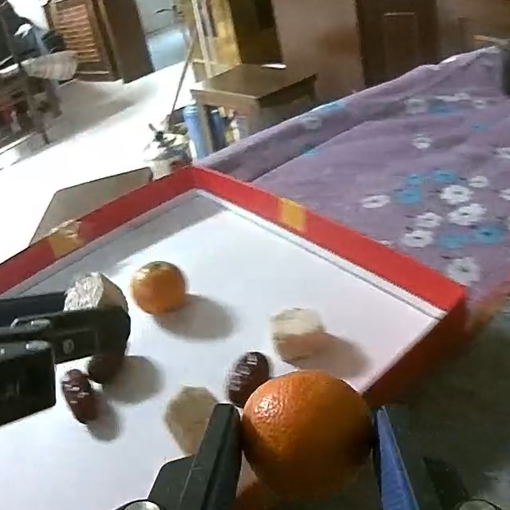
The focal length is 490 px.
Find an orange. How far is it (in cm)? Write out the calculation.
Position in the image: (304, 425)
Endpoints: (306, 370), (306, 498)
Span in the image = 498 - 370 = 128 px
Real span ≈ 3.1 cm
Distance from the camera = focal length * real span / span in the image = 490 * 3.1 / 128 = 11.9 cm
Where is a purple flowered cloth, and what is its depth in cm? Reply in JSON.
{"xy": [473, 180], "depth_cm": 36.7}
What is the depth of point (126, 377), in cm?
24.7
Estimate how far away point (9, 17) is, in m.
2.211
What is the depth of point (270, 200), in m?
0.334
